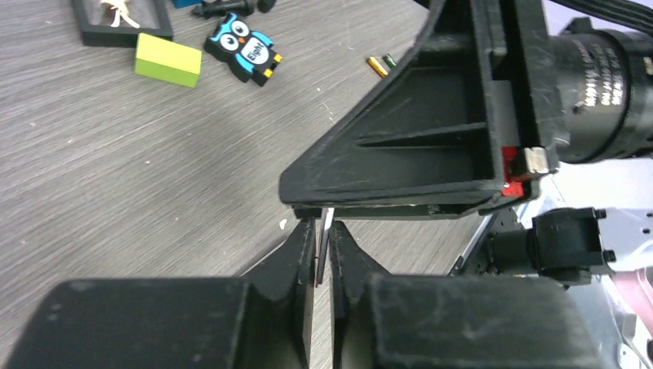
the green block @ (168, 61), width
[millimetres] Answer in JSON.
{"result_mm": 36}
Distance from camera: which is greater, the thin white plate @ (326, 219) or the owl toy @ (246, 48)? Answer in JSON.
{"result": "owl toy"}
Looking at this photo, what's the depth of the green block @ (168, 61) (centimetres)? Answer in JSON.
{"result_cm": 28.3}
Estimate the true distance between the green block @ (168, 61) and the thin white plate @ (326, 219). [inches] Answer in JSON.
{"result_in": 9.2}
